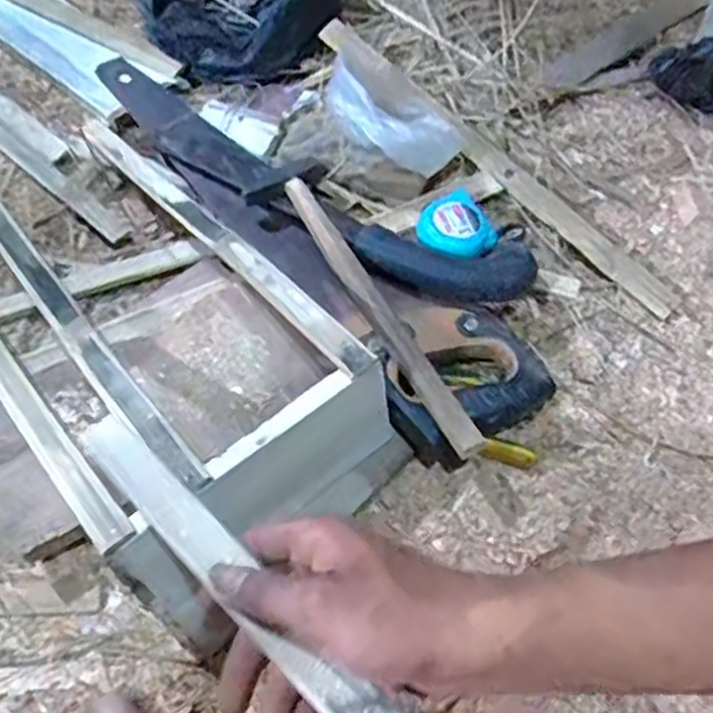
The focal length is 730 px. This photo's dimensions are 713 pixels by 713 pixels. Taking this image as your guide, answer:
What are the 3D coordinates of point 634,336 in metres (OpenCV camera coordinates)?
(0.233, -0.017, 0.611)

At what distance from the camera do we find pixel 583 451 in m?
0.56

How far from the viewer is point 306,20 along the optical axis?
2.261ft

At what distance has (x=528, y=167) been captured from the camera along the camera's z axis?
2.207 feet

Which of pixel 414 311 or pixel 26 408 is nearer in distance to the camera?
pixel 26 408

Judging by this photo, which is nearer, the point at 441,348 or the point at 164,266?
the point at 441,348

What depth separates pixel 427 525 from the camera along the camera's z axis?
1.684 ft

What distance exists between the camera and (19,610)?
477mm

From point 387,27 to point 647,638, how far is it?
2.056 feet

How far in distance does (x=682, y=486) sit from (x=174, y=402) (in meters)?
0.39

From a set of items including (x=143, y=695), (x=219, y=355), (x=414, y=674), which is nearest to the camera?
(x=414, y=674)

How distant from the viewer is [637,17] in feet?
2.70

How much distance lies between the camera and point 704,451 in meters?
0.58

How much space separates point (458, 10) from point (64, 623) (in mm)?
673

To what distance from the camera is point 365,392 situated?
1.760 ft

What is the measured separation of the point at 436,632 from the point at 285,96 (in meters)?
0.54

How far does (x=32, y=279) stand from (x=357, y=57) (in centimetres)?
32.8

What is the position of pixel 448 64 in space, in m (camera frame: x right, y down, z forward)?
(0.088, -0.282, 0.701)

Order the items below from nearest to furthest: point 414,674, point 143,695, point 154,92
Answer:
1. point 414,674
2. point 143,695
3. point 154,92

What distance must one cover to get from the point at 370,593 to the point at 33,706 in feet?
0.93

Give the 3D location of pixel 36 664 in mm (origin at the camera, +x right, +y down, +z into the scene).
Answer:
(-204, 197, 464)

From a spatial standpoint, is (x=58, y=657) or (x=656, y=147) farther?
(x=656, y=147)

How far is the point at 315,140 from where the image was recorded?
61.6cm
